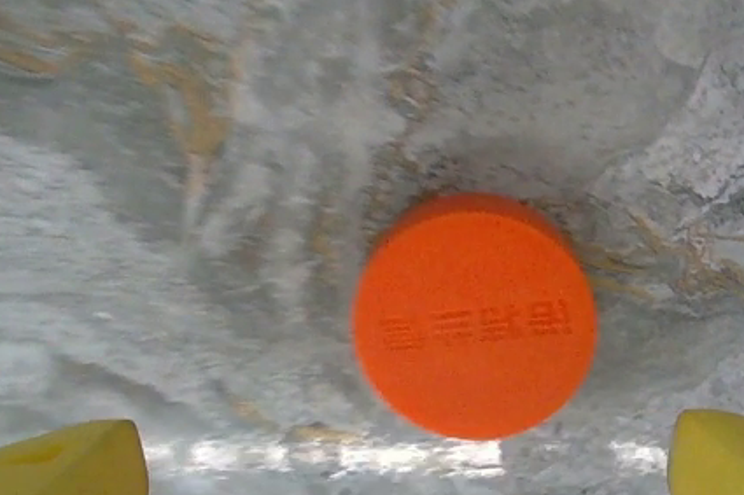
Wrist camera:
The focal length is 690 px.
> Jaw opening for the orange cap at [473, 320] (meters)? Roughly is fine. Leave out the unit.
0.05
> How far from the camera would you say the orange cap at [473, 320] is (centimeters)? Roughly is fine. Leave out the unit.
14
